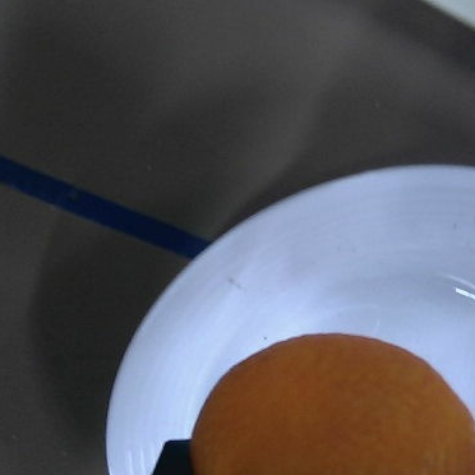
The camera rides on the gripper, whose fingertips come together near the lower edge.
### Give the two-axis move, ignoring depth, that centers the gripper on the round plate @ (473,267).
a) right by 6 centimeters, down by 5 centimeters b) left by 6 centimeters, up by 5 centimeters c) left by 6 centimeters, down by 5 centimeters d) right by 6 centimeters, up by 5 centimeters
d)

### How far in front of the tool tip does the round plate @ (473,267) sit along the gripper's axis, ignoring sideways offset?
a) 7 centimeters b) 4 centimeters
a)

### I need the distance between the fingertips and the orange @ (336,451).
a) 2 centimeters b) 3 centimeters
b)

